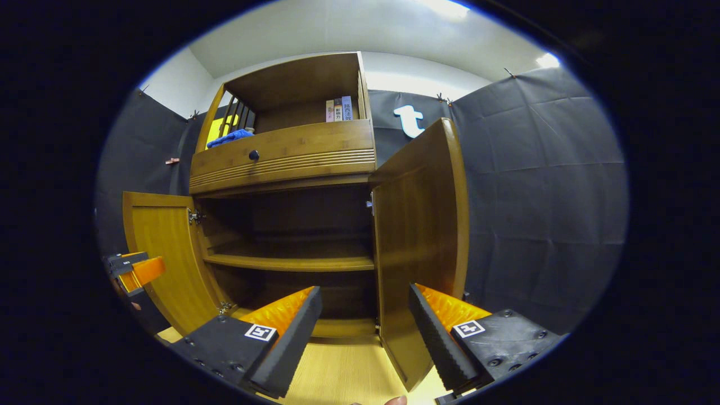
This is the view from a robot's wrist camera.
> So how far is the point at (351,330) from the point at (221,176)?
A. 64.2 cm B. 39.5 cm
A
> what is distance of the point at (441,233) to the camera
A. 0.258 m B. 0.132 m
B
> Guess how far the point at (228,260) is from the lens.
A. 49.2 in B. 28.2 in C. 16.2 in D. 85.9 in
C
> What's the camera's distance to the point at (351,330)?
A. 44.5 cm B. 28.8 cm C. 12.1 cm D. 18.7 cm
A
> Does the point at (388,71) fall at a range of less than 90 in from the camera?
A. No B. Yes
B
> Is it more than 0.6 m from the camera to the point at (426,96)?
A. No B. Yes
B
